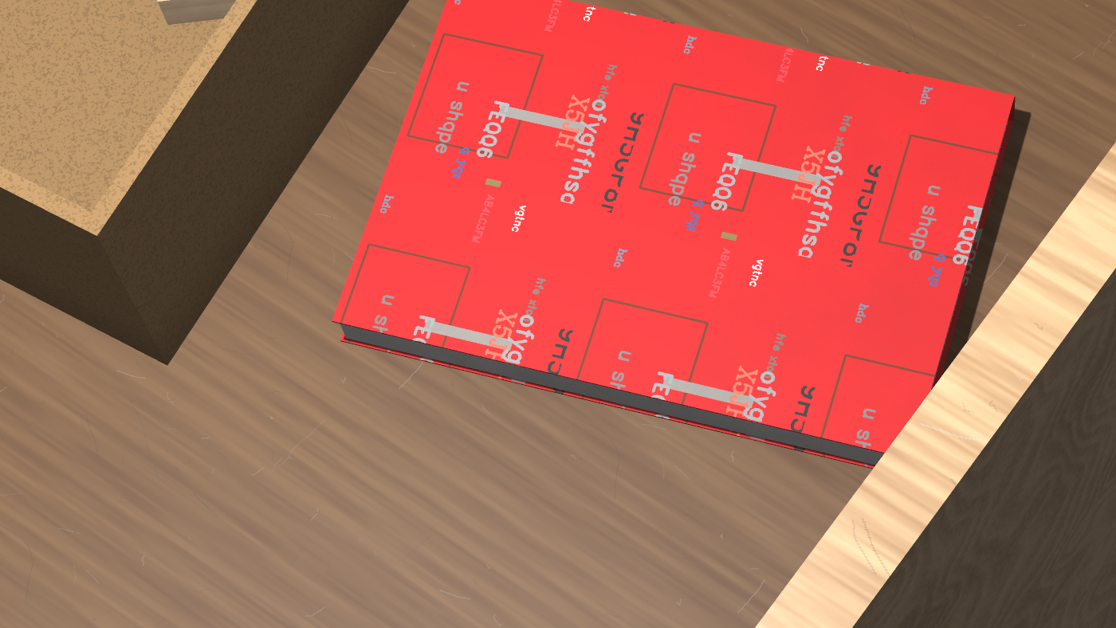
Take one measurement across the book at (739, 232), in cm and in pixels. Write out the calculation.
Actual size ≈ 23.6 cm
Endpoints: (393, 150), (966, 287)
Size in the image = sqrt((966 - 393)^2 + (287 - 150)^2) = 589 px
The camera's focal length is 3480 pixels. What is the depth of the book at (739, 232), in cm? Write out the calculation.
Depth = focal length * actual size / size in the image = 3480 * 23.6 / 589 = 139.4 cm
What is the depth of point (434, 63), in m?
1.411
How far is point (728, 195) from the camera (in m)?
1.371
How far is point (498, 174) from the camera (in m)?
1.387
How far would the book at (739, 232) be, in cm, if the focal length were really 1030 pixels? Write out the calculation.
Depth = focal length * actual size / size in the image = 1030 * 23.6 / 589 = 41.3 cm
